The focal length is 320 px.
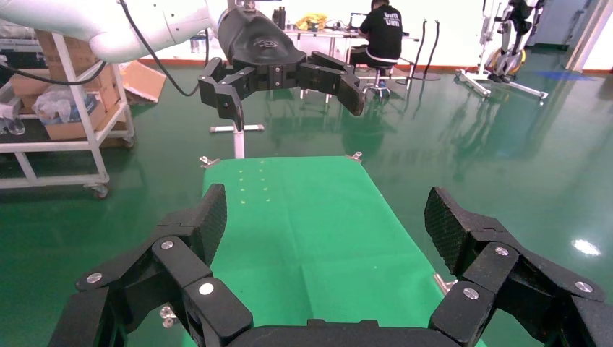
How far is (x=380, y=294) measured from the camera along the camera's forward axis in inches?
29.77

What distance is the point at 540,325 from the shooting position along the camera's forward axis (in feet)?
0.301

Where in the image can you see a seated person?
(382, 32)

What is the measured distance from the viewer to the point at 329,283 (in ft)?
2.573

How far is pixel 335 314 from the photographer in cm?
71.0

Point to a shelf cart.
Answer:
(69, 145)

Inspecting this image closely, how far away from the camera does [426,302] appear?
2.418 ft

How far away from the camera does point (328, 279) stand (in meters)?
0.796

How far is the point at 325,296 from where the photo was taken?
754mm

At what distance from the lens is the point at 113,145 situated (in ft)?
6.458
